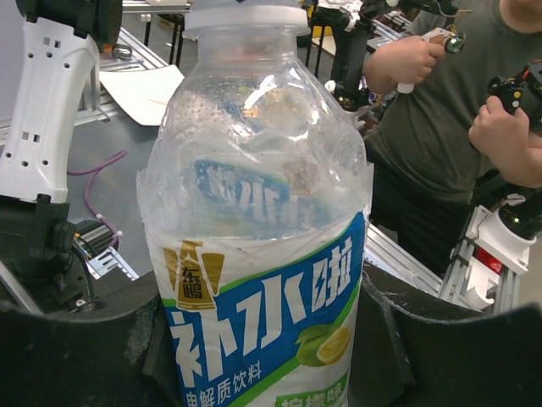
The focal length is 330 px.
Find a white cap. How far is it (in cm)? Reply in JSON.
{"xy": [207, 13], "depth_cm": 8.3}
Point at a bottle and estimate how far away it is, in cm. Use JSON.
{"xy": [255, 182], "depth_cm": 7.9}
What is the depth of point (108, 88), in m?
0.736
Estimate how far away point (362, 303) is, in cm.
9.2
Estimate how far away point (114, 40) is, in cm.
41.6
